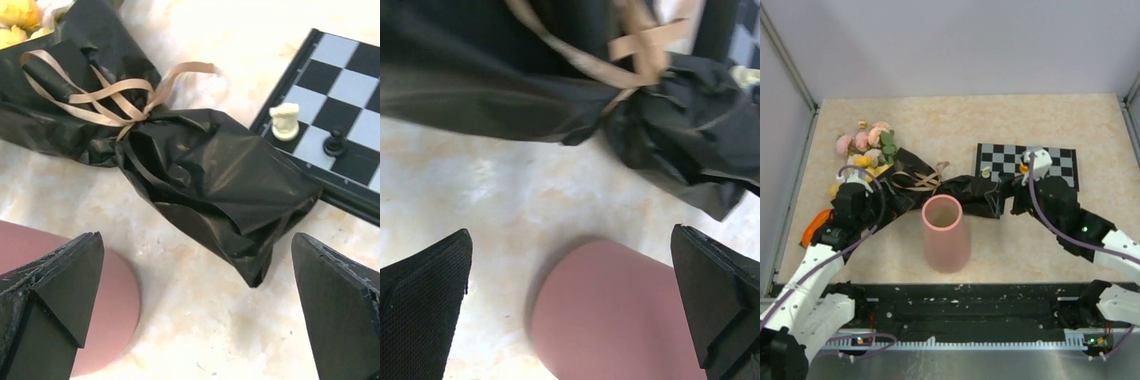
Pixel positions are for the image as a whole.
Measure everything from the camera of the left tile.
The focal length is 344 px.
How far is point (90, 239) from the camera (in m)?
0.131
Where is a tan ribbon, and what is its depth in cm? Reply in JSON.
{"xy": [126, 108], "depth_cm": 34.9}
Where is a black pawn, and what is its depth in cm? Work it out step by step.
Pixel: (335, 144)
Edges: (329, 156), (341, 131)
Size in the image = sqrt((341 - 329)^2 + (156 - 131)^2) = 28 px
Real size ≈ 2.4 cm
Distance = focal length * real size / size in the image = 344 * 2.4 / 28 = 29.5 cm
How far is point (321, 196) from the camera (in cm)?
33.0
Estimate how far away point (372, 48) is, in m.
0.337
